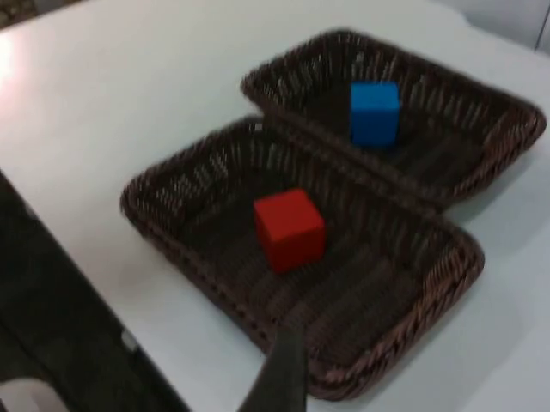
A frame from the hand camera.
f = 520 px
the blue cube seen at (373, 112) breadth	5.1 centimetres.
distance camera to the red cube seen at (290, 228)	44.3 centimetres.
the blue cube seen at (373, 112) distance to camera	54.9 centimetres.
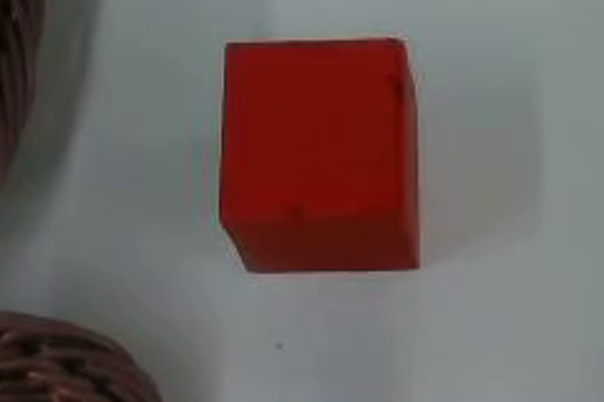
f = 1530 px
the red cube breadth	5.0 centimetres.
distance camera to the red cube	39.1 centimetres.
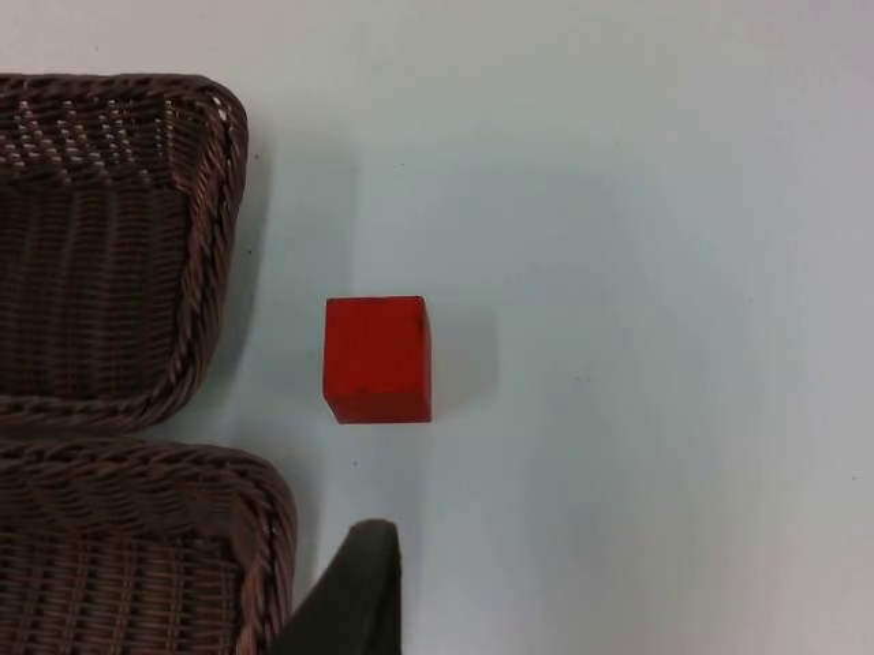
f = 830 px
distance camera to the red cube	39.0 centimetres.
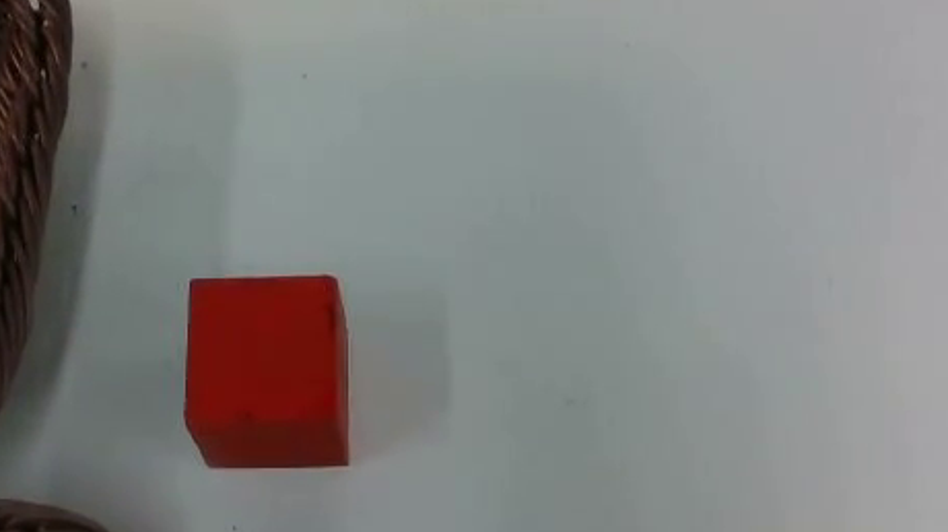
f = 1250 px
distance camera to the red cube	39.0 centimetres.
